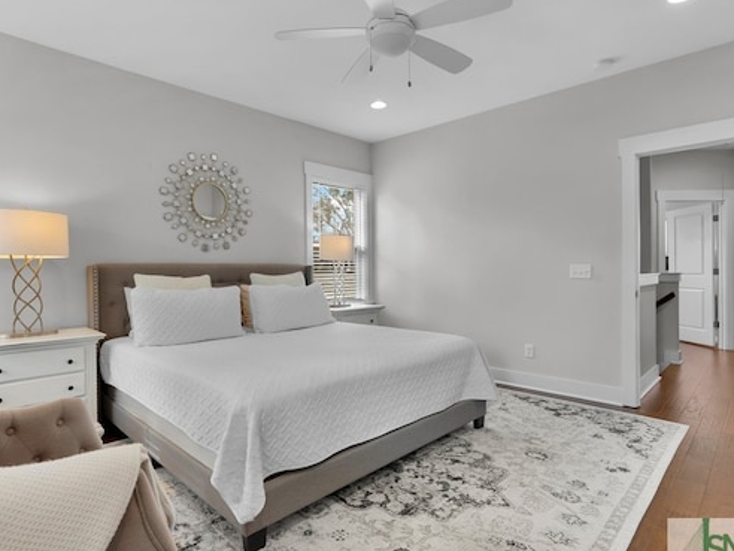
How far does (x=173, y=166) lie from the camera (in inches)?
137

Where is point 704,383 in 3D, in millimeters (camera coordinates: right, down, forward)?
(3246, 1032, 4331)

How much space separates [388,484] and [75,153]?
3068 mm

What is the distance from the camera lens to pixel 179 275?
3425 mm

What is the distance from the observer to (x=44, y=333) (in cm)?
255

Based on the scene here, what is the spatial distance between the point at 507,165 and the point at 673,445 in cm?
261

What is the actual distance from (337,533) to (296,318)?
1793 millimetres

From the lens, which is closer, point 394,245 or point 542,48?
point 542,48

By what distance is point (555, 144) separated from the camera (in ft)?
12.8

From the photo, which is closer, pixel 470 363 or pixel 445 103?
pixel 470 363

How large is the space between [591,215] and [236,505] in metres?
3.49

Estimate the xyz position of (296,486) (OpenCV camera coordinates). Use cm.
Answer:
(-31, 91, 186)

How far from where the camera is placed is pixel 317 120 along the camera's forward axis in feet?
14.6

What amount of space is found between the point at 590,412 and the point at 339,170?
11.2 ft

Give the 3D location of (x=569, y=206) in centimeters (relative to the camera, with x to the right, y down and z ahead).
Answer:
(178, -61, 386)

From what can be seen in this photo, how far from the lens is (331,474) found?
201 cm

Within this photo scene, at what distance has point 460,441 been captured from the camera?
288cm

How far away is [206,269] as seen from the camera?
361 cm

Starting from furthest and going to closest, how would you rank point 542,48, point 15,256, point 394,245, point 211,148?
1. point 394,245
2. point 211,148
3. point 542,48
4. point 15,256

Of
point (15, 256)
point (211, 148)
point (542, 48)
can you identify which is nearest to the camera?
point (15, 256)

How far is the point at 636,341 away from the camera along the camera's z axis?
11.7 ft

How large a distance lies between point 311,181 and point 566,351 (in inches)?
119

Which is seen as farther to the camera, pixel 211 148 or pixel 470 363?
pixel 211 148
